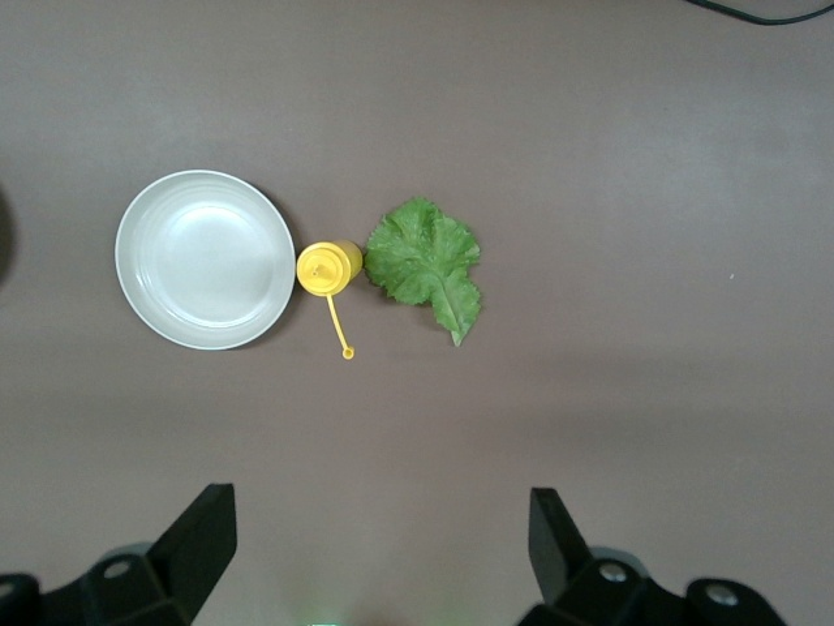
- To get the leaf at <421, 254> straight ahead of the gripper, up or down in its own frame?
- Up
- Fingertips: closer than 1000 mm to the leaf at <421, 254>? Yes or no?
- Yes
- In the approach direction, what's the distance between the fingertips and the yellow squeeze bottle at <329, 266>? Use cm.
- 27.5 cm
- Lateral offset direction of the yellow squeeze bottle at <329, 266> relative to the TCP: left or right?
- Left
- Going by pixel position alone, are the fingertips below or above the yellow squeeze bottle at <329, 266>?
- Below
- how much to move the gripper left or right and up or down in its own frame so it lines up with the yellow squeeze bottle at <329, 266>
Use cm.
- Left 6.4 cm / up 6.9 cm
